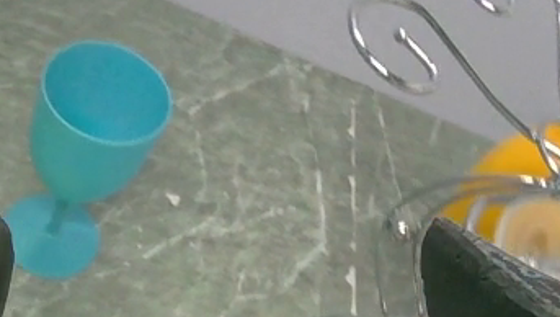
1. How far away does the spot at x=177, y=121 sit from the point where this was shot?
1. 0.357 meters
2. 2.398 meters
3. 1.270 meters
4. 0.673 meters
4
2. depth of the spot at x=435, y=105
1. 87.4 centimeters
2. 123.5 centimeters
1
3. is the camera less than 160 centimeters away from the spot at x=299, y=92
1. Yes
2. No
1
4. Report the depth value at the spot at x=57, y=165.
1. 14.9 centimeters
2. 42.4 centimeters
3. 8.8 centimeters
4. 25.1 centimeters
2
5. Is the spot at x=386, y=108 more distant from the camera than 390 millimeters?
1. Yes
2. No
1
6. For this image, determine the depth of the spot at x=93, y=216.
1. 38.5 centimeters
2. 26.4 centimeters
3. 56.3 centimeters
3
